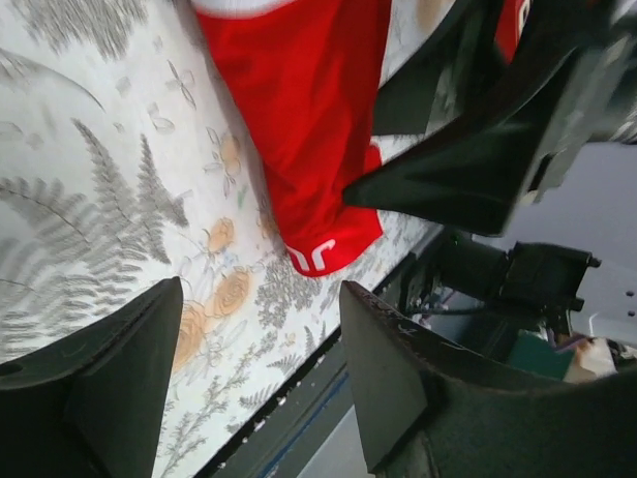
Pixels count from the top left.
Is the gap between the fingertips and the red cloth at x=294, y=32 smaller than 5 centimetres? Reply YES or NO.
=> NO
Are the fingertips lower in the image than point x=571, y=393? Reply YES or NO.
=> NO
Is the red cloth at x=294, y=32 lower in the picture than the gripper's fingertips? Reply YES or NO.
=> NO
